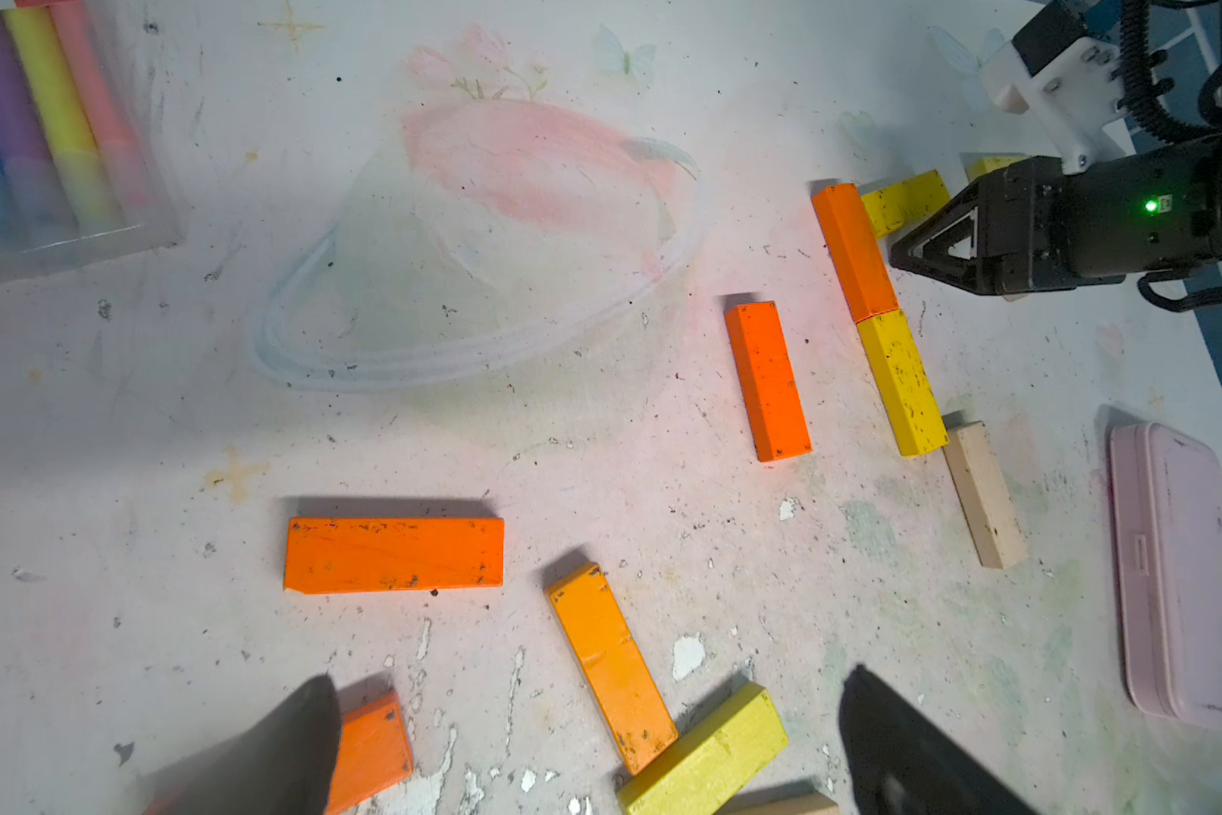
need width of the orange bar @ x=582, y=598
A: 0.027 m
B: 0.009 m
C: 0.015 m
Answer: A
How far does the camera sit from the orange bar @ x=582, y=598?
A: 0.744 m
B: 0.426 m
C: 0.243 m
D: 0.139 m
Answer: C
